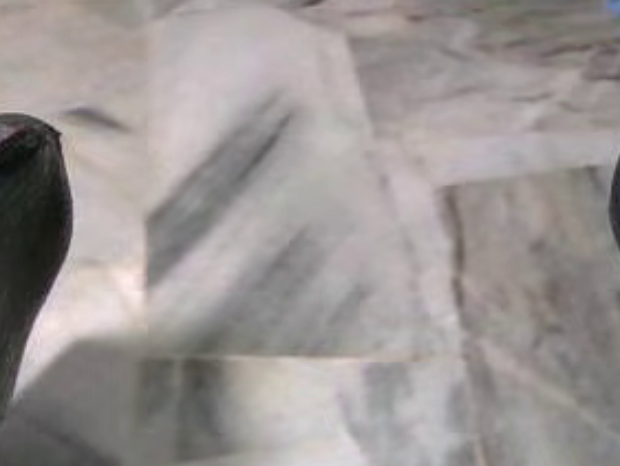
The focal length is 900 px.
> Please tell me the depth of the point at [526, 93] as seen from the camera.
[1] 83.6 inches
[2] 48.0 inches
[2]
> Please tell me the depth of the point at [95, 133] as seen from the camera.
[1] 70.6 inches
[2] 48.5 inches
[2]
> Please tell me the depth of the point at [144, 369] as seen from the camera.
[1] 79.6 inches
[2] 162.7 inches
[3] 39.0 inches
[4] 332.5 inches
[3]
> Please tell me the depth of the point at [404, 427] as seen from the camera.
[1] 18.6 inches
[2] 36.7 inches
[2]
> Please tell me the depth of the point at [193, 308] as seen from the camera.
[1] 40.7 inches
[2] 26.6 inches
[1]
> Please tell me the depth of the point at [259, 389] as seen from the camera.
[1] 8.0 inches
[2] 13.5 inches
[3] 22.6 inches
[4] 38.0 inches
[4]
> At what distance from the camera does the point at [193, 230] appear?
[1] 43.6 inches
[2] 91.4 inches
[1]
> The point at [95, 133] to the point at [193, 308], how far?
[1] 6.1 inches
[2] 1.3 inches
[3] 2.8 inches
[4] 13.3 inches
[4]
